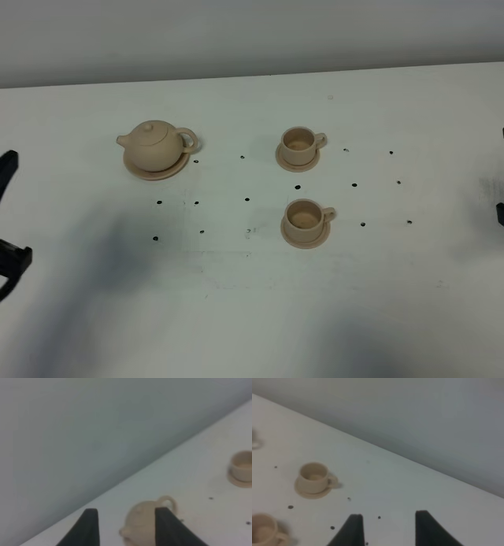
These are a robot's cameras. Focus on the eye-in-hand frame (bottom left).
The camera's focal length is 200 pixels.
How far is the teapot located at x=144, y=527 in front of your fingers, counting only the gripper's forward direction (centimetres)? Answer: 18.7 cm.
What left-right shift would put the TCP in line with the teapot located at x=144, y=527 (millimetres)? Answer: Right: 42 mm.
